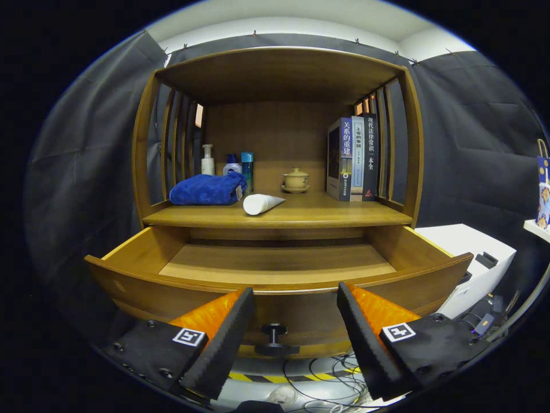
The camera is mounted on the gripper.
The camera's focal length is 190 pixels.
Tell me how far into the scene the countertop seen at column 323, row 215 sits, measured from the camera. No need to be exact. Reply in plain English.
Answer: Seen from the camera, the countertop seen at column 323, row 215 lies at a depth of 35 centimeters.
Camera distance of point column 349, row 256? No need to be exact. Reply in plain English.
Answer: From the viewpoint of this photo, point column 349, row 256 is 41 centimeters away.
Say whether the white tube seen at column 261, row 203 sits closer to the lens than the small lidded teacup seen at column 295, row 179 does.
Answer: yes
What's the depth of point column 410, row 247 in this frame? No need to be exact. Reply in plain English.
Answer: The estimated depth of point column 410, row 247 from the camera is 28 centimeters.
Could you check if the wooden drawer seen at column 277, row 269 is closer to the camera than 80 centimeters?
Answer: yes
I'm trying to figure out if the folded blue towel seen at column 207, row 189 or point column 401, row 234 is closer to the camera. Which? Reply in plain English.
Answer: Looking at the folded blue towel seen at column 207, row 189 and point column 401, row 234, what sits nearer the lens is point column 401, row 234.
